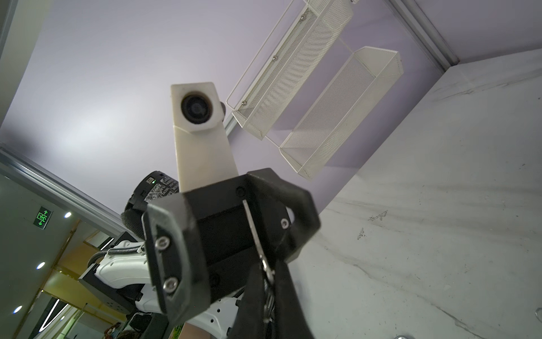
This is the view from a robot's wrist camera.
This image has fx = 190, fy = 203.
**Question:** In terms of depth, which comes first from the camera: point (265, 13) or point (266, 219)? Reply in plain English.
**Answer:** Comparing point (265, 13) and point (266, 219), the smaller distance from the camera belongs to point (266, 219).

**Question:** As seen in the photo, which lies farther from the camera: point (288, 50) or point (396, 195)? Reply in plain English.
**Answer:** Of point (288, 50) and point (396, 195), the more remote from the camera is point (288, 50).

**Question:** how much deeper in the frame is point (120, 169) than point (103, 24)
(in cm) Roughly is fine. Reply in plain English.
**Answer:** The depth of point (120, 169) minus the depth of point (103, 24) comes out to 11 cm.

**Question:** How far off is point (103, 24) from point (265, 13), in cm? Roughly is fine. Reply in plain English.
**Answer:** The direct distance between point (265, 13) and point (103, 24) works out to 42 cm.

**Question:** What's the z-distance of point (124, 121) from the camera, in cm? Roughly is fine. Reply in plain English.
**Answer:** In camera coordinates, point (124, 121) has a depth of 56 cm.

**Question:** How far from point (266, 219) is point (288, 50), in cm? Roughly is fine. Reply in plain English.
**Answer:** Going straight from point (288, 50) to point (266, 219) covers 50 cm.

